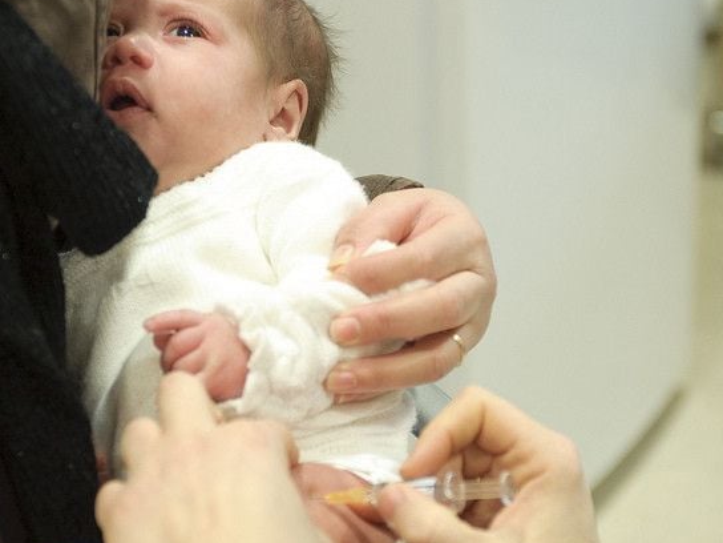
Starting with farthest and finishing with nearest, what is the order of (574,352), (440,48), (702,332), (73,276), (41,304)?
(702,332) > (574,352) > (440,48) > (73,276) > (41,304)

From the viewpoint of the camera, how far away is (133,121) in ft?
3.47

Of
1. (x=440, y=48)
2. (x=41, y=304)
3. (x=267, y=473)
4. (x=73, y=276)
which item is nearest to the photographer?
(x=267, y=473)

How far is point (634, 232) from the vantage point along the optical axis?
2083 millimetres

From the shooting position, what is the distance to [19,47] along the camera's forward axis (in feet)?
2.43

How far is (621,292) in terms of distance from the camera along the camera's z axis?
6.86ft

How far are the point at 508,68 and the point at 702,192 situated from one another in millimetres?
1456

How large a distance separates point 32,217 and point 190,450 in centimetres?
18

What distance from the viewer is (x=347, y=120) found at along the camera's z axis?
172 centimetres

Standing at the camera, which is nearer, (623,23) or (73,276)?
(73,276)

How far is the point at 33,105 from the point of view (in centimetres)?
74

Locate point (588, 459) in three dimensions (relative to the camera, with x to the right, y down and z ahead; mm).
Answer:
(355, 295, 2123)

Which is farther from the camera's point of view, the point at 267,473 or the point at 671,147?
the point at 671,147

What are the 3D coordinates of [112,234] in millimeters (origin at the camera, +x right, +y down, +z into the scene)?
(-151, -22, 814)

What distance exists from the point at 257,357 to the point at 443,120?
32.2 inches

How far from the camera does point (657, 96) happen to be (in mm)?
2040

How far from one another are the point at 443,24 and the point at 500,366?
1.60 feet

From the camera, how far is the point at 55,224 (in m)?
0.95

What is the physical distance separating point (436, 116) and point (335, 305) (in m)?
0.77

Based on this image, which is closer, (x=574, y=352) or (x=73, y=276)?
(x=73, y=276)

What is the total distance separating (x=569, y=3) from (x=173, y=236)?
2.93 feet

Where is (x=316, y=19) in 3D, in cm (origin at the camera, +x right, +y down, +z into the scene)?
(-4, -23, 124)

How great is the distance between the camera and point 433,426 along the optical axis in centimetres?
85
